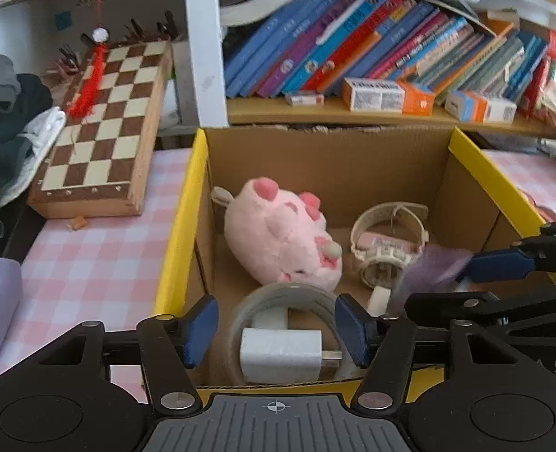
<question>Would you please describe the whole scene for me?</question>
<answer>An open box with yellow edges holds a pink plush toy, rolls of tape and a white blocky item, with black gripper parts in the foreground. A checkered board leans upright to the left of the box. Behind it, a row of colourful books leans on a wooden shelf.</answer>
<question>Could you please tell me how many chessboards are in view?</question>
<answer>There is one chessboard in view.</answer>
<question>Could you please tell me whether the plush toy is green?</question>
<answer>No, the plush toy is pink.</answer>
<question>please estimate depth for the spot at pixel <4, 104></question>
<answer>12.7 in</answer>
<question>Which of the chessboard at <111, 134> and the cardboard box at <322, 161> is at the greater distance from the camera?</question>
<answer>the chessboard</answer>
